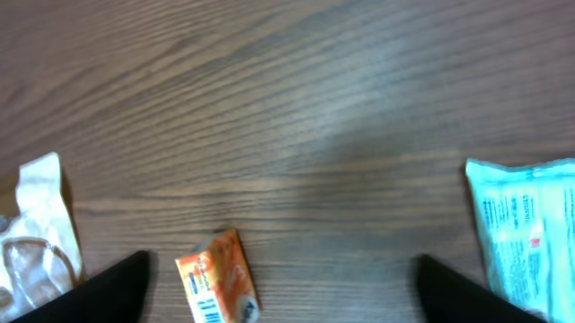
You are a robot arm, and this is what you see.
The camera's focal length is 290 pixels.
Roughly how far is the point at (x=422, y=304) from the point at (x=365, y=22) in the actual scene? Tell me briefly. ~0.179m
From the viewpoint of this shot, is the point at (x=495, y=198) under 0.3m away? yes
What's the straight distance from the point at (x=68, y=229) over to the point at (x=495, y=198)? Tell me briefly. About 0.346m.
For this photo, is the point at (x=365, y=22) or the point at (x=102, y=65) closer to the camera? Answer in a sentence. The point at (x=365, y=22) is the nearer one.
